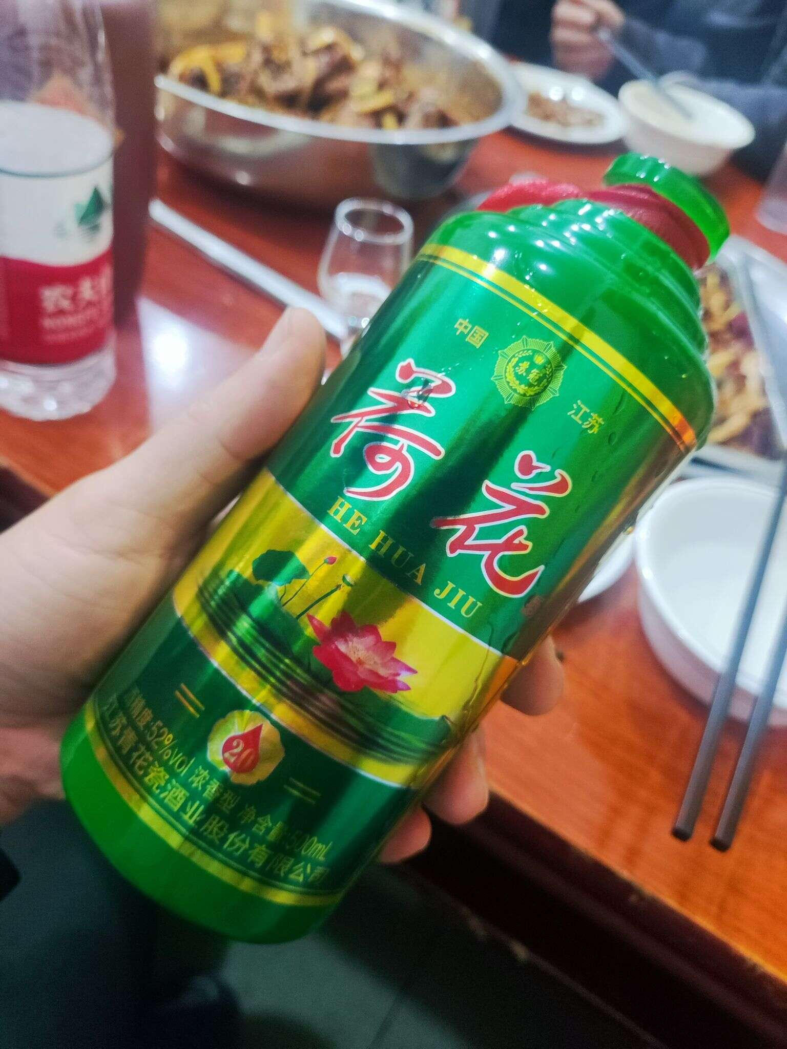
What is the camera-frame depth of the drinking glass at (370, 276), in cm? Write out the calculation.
Edge pixels: (389, 202), (343, 355)
Physical span across the line of sight ~ 8.3 cm
Apparent span = sqrt((389 - 343)**2 + (355 - 202)**2) = 160 px
Focal length ~ 760 px
Depth = focal length * physical span / apparent span = 760 * 8.3 / 160 = 39.4 cm
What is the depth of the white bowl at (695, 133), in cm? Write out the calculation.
Edge pixels: (619, 90), (750, 143)
Physical span across the line of sight ~ 12.9 cm
Apparent span = sqrt((750 - 619)**2 + (143 - 90)**2) = 141 px
Depth = focal length * physical span / apparent span = 760 * 12.9 / 141 = 69.5 cm
